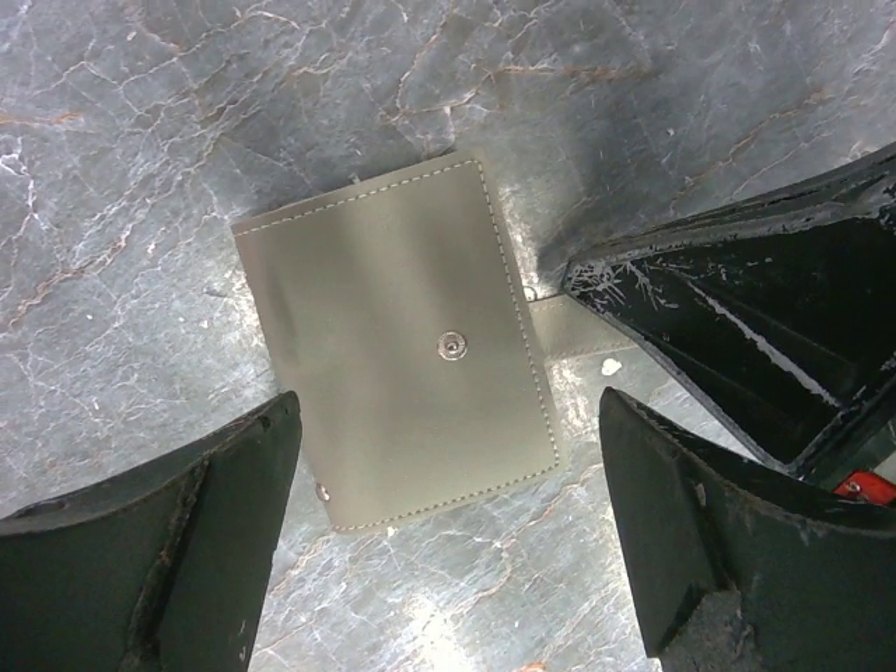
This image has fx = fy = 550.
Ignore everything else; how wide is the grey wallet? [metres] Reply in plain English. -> Close to 0.081 meters.
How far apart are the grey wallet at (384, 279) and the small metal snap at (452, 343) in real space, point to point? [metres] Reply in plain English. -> Around 0.029 meters, point to point.
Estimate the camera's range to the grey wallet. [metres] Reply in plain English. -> Close to 0.167 meters.
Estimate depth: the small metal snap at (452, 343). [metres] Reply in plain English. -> Estimated at 0.172 meters.
